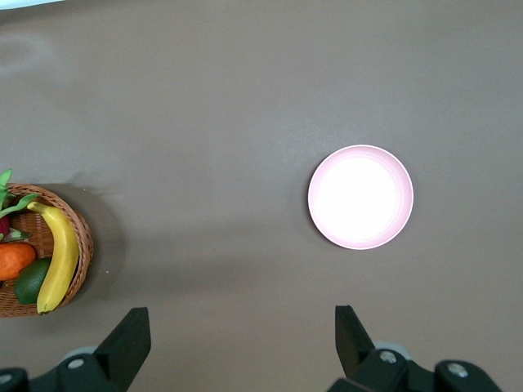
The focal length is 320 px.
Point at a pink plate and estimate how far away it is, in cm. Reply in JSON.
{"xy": [359, 197], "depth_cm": 61.2}
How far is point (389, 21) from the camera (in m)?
0.599
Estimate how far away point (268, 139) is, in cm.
61.7
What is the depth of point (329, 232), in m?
0.609
